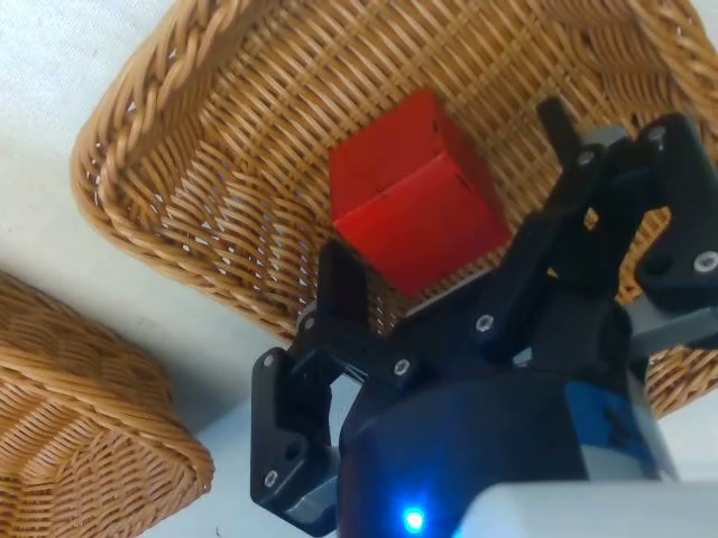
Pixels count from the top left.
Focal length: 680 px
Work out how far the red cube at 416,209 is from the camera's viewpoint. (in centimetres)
Around 24.5 cm.
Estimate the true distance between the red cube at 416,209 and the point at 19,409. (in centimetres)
Around 27.9 cm.
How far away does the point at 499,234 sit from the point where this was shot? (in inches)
Around 10.1 in.
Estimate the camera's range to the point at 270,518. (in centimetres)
Around 52.1 cm.
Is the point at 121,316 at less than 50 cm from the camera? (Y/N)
Y.
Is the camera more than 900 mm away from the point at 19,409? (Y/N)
N.
